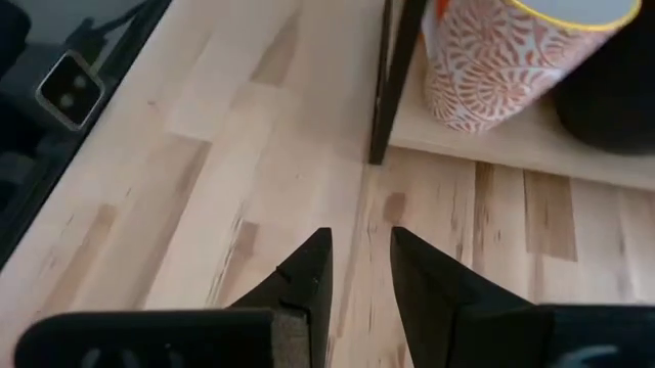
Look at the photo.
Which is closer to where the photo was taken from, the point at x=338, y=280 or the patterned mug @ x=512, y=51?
patterned mug @ x=512, y=51

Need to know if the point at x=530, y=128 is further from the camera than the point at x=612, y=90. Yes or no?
yes

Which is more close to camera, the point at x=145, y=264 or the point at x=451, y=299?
point at x=451, y=299

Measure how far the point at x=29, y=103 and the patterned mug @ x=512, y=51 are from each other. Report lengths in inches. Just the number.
11.5

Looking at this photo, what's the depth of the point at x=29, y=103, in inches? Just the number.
8.5

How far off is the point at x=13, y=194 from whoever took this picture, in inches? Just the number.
9.2

